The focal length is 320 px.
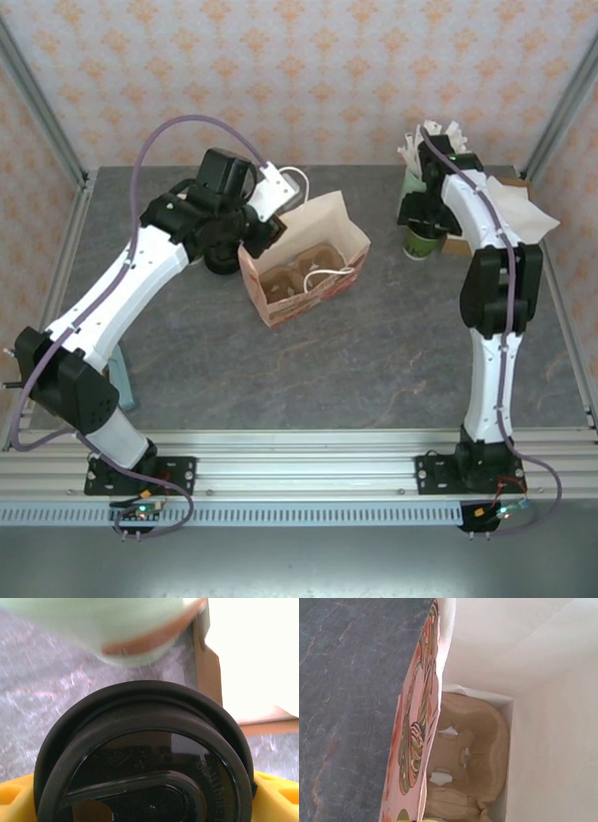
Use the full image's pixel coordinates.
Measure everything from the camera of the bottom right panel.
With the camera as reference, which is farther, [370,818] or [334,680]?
[334,680]

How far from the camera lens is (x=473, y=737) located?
0.313 metres

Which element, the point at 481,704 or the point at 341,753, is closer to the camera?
the point at 481,704

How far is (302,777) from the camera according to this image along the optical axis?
35.8 centimetres

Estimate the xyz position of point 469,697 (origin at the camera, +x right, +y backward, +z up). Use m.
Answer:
(0.019, -0.305, 0.012)

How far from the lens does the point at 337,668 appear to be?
1.359 feet

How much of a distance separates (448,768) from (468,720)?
0.051 metres

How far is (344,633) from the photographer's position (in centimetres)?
43.5

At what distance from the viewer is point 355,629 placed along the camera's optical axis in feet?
1.436

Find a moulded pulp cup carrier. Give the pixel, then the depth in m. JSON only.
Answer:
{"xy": [467, 759], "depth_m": 0.311}

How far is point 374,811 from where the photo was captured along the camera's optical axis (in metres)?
0.345

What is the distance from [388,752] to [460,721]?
111 millimetres

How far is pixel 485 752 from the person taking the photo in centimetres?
29.8

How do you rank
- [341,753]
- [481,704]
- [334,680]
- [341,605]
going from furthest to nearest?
[341,605], [334,680], [341,753], [481,704]

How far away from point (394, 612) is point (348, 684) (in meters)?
0.128

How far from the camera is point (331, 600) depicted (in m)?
0.458

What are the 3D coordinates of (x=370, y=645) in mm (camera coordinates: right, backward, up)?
(-108, -427, 89)

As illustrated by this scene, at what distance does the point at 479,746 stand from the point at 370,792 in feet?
0.464
